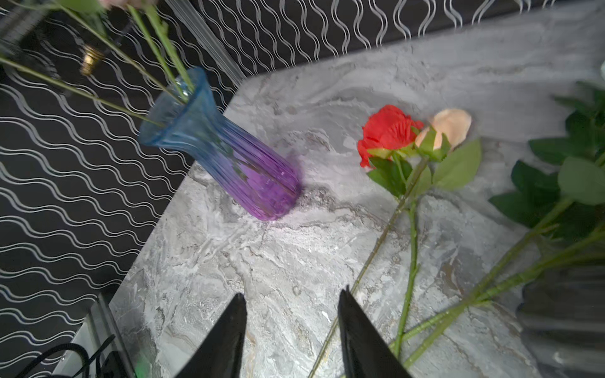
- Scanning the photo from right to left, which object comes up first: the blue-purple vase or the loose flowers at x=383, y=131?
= the loose flowers
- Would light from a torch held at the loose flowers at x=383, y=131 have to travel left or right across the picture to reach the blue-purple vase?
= left
